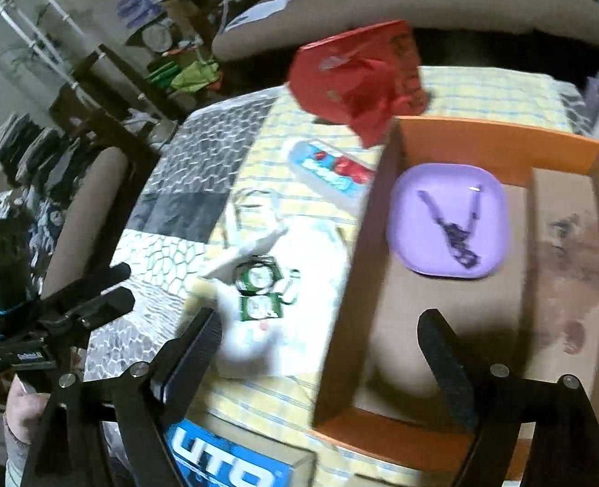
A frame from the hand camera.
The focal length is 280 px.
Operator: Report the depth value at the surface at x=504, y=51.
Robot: 55.3 cm from the camera.
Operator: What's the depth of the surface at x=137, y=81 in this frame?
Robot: Roughly 111.8 cm.
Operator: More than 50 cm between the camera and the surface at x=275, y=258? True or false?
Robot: false
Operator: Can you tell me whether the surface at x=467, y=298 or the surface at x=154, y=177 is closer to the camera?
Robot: That's the surface at x=467, y=298.
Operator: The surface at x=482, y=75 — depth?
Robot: It's about 33.1 cm away.
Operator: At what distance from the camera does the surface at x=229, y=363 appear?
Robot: It's 33.1 cm away.
